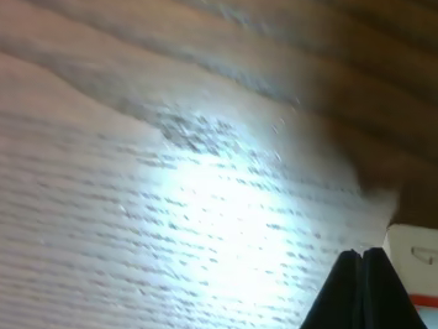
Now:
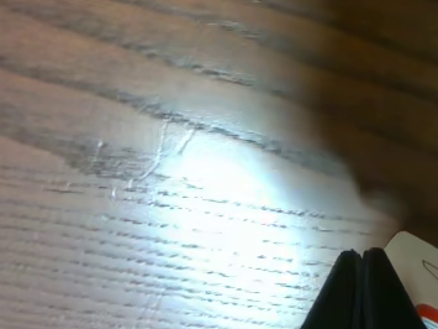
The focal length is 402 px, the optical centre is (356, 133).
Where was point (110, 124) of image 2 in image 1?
[211, 98]
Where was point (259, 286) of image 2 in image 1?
hidden
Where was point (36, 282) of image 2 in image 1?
[120, 252]
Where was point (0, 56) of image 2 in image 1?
[115, 26]
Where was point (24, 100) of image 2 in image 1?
[131, 70]
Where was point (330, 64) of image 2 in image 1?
[433, 49]
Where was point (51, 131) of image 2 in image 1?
[153, 102]
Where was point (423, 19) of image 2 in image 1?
out of view
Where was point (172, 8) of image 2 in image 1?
out of view
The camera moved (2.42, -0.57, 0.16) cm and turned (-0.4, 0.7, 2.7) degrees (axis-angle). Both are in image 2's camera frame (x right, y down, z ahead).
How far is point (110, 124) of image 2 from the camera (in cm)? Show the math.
Match in image 1: (211, 98)
Lens distortion: small
Corrected for the turn = (211, 98) rotated by (0.4, -0.7, -2.7) degrees = (204, 102)
Parallax in x = 204 − 110 = 94 px
Pixels from centre = 204 − 356 = -152 px
Depth = (focal length × move right − pixels from centre × move ahead) ÷ parallax = (402 × 2.42 − (-152) × 0.16) ÷ 94 = (972.84 − (-24.32)) ÷ 94 = 997.16 ÷ 94 = 10.6 cm
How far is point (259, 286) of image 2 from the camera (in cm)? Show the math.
Match in image 1: hidden, so can't triangulate
Depth ≈ 12.2 cm
